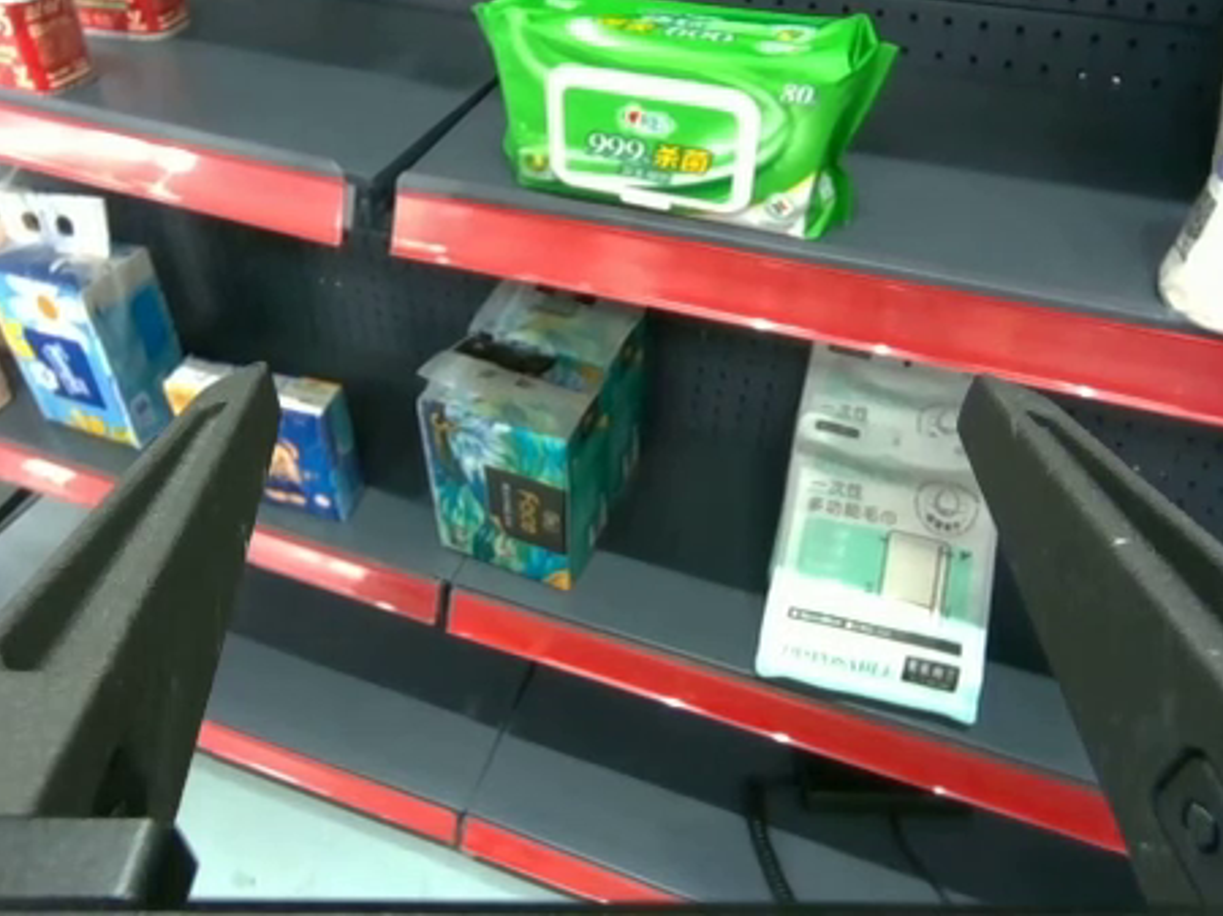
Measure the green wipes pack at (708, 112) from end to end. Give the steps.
Physical size ≈ 18.6 cm
Endpoints: (503, 90), (854, 129)
Size in pixels = √((854 − 503)² + (129 − 90)²) = 353 px
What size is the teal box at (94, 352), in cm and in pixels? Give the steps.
Physical size ≈ 18.8 cm
Endpoints: (56, 252), (128, 442)
Size in pixels = √((128 − 56)² + (442 − 252)²) = 203 px
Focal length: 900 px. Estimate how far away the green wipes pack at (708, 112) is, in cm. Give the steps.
Distance from the camera = focal length × physical size / size in pixels = 900 × 18.6 / 353 = 47.4 cm
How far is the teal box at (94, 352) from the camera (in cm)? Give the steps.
Distance from the camera = focal length × physical size / size in pixels = 900 × 18.8 / 203 = 83.3 cm
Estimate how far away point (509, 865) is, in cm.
99.7
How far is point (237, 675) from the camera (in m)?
1.093
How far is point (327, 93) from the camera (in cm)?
61.4
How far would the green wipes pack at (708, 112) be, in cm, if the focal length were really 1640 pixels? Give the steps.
Distance from the camera = focal length × physical size / size in pixels = 1640 × 18.6 / 353 = 86.4 cm
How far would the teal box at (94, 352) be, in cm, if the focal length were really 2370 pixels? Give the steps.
Distance from the camera = focal length × physical size / size in pixels = 2370 × 18.8 / 203 = 219.5 cm
